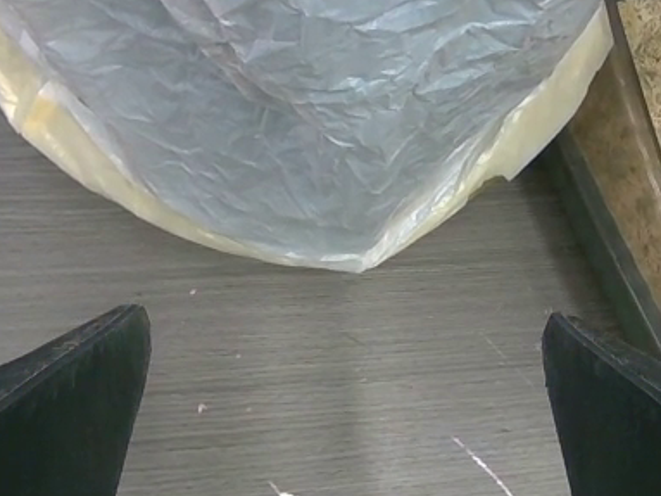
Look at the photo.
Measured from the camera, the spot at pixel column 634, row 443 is 0.100 metres away.
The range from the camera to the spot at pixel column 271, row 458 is 0.367 metres.
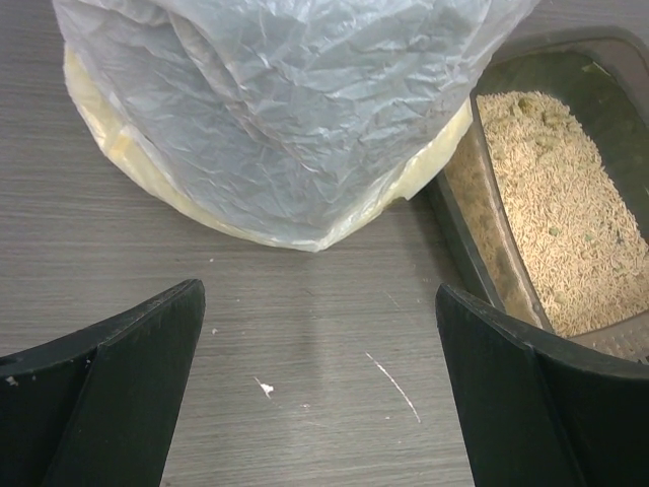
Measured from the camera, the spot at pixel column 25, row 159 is 0.367 metres away.
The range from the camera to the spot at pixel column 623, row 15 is 0.547 metres.
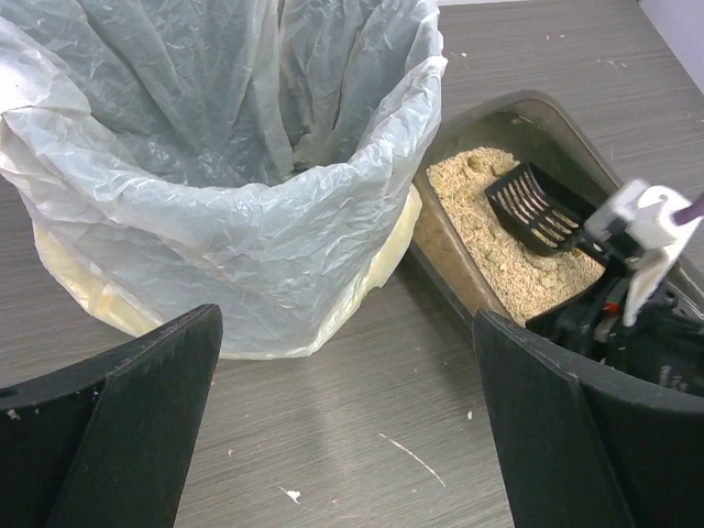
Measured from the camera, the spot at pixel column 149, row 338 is 0.109 metres away.
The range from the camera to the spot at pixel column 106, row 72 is 0.287 metres.
